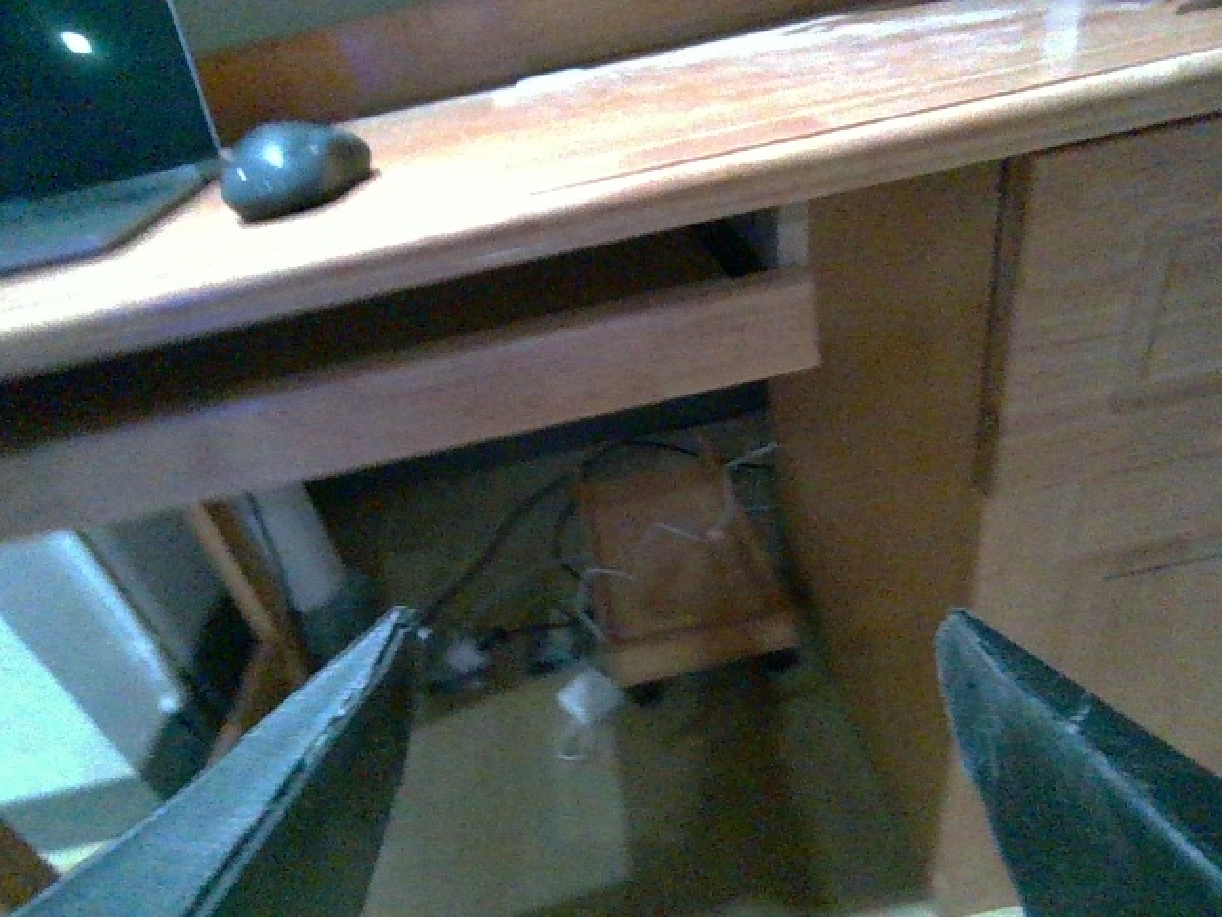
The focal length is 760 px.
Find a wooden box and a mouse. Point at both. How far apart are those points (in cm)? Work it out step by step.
Wooden box: at (680, 556), depth: about 118.1 cm
Mouse: at (294, 165), depth: about 37.0 cm
Offset in the image plane: about 38.8 cm
Depth offset = 118.1 - 37.0 = 81.1 cm
Straight-line distance = sqrt(offset in the image plane^2 + depth offset^2) = sqrt(38.8^2 + 81.1^2) = 89.9 cm
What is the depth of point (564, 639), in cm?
119.2
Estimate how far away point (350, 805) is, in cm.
7.9
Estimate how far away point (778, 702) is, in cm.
100.4
